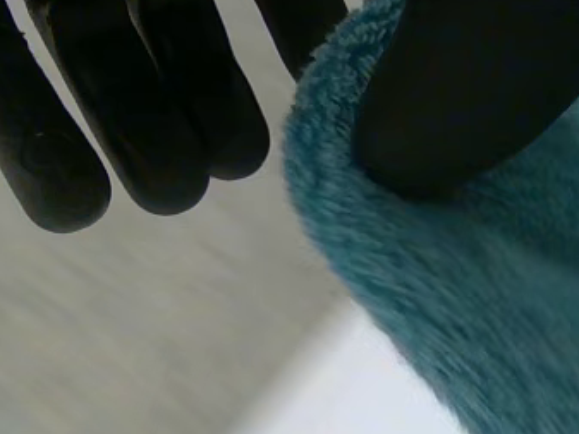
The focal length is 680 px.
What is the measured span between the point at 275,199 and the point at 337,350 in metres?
0.158

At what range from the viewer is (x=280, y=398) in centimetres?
59.6

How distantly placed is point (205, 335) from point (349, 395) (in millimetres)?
161

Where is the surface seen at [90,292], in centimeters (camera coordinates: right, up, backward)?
(-17.9, -6.8, -59.4)

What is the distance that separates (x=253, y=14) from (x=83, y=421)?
41.3 cm

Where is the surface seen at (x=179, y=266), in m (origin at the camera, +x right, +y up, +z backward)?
(-0.103, -0.046, -0.623)

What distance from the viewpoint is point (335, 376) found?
22.24 inches

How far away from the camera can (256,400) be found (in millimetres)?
621

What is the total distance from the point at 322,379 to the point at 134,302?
18.2cm

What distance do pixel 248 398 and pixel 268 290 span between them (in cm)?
10.4

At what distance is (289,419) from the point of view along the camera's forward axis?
56.5cm

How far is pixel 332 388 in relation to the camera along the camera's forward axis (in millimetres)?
554

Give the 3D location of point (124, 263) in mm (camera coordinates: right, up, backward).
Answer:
(-150, -42, -605)

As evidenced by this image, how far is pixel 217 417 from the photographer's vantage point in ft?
2.068

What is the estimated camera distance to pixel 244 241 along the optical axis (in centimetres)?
64.5

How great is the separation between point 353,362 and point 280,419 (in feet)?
0.261

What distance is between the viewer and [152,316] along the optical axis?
24.13 inches

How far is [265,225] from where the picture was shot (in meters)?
0.652
